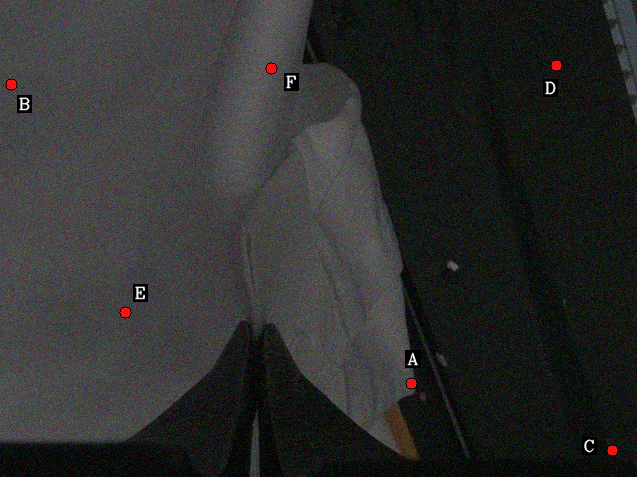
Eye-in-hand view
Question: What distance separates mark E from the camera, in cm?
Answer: approx. 24.5 centimeters

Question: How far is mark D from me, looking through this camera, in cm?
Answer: approx. 26.2 centimeters

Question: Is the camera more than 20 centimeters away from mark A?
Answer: yes

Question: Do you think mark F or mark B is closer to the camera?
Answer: mark F

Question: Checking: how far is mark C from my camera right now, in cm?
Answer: approx. 29.9 centimeters

